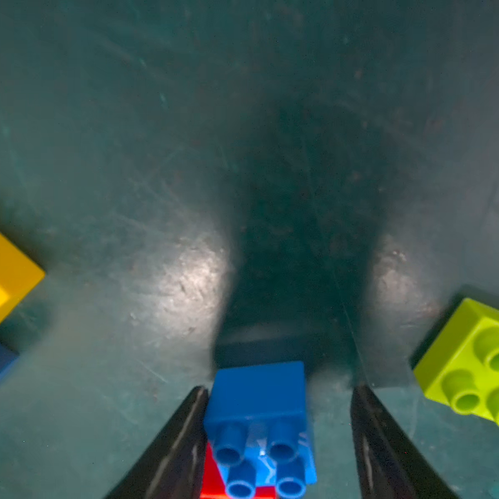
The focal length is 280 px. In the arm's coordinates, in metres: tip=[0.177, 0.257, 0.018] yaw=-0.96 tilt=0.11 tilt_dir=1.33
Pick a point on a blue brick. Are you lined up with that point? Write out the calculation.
Blue brick: pixel (256, 394)
Spot straight below the gripper: (271, 406)
Error right in the picture ≈ -0.004 m
Error up in the picture ≈ 0.011 m
Picture right, in the arm's axes = (cos(yaw), sin(yaw)) = (cos(-0.96), sin(-0.96)) = (0.574, -0.819)
Picture up, in the arm's axes = (-sin(yaw), cos(yaw)) = (0.819, 0.574)
Move = error right × picture right + error up × picture up = -0.004 × (0.574, -0.819) + 0.011 × (0.819, 0.574) = (0.007, 0.010) m
Target = tip + move = (0.177, 0.257) + (0.007, 0.010) = (0.184, 0.267) m
Length of the move = √(0.007² + 0.010²) = 0.012 m
Lined up (within 0.02 m)? 0.012 < 0.02, so yes
